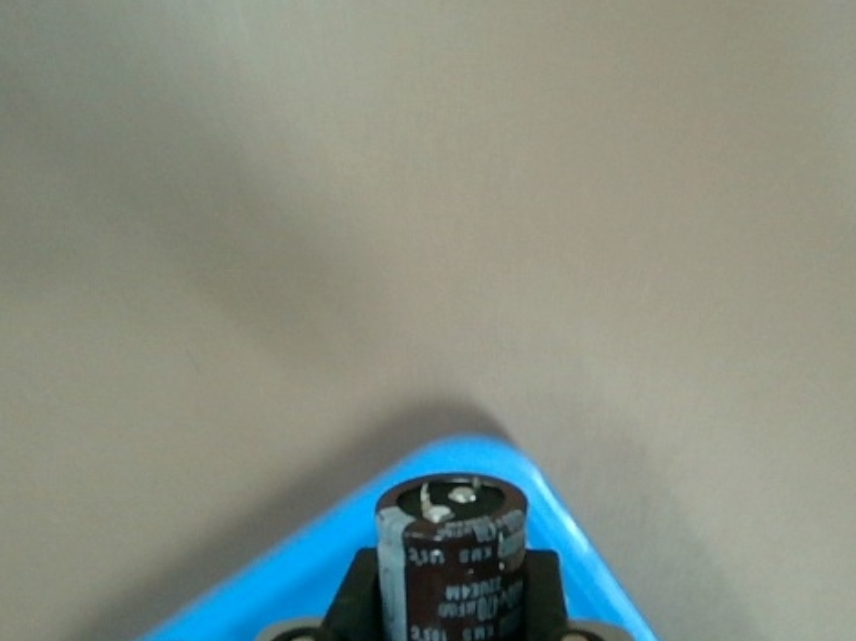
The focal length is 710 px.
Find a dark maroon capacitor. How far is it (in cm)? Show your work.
Position in the image: (450, 549)
Endpoints: (385, 610), (521, 610)
Span in pixels = 521 - 385 = 136 px
True span ~ 2.6 cm
Depth = focal length * true span / span in pixels = 710 * 2.6 / 136 = 13.6 cm
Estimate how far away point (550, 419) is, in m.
0.31
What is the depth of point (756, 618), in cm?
34.0
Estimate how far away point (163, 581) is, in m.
0.30
